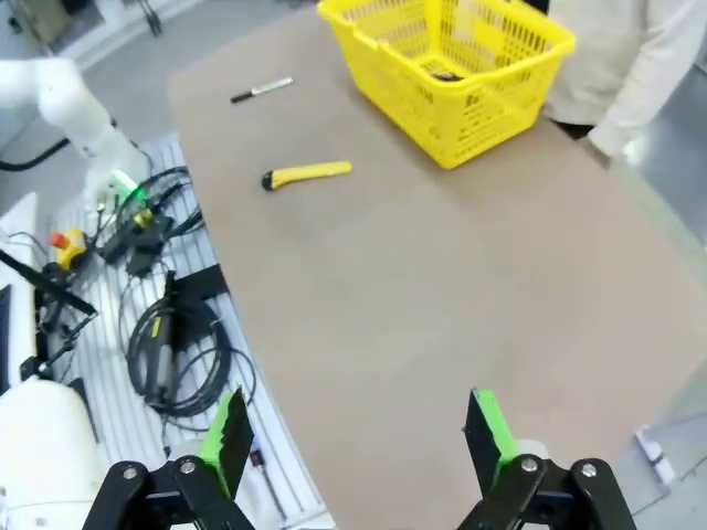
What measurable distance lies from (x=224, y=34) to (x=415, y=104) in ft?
10.018

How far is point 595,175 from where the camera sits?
1.769ft

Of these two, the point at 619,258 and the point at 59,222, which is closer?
the point at 619,258

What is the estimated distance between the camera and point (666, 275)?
449mm

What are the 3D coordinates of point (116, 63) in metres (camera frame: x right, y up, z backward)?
(-2.305, 2.061, -3.026)

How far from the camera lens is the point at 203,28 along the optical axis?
115.04 inches

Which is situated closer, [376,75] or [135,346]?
[376,75]

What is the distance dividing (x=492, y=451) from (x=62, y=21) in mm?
4590

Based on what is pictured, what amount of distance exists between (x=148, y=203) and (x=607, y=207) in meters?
0.930

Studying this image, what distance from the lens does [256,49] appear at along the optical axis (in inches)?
34.02

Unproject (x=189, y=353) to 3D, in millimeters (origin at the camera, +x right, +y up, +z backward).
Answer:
(-298, -142, -678)

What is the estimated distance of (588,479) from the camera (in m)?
0.087

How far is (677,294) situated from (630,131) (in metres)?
0.283

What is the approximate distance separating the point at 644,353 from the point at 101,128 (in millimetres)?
1088

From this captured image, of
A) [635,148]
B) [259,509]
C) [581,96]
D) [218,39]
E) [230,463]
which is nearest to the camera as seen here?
[230,463]

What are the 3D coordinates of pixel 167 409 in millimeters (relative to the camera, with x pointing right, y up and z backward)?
(-322, -231, -616)

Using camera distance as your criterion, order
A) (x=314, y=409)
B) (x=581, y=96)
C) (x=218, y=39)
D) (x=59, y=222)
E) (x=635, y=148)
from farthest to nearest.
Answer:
(x=218, y=39), (x=635, y=148), (x=59, y=222), (x=581, y=96), (x=314, y=409)

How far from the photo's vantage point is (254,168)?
659 mm

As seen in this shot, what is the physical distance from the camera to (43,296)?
0.797 m

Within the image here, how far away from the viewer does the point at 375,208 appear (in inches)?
22.69

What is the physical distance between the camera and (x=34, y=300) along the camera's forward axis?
2.526 ft

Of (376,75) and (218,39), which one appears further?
(218,39)

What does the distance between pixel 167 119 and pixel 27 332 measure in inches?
79.60
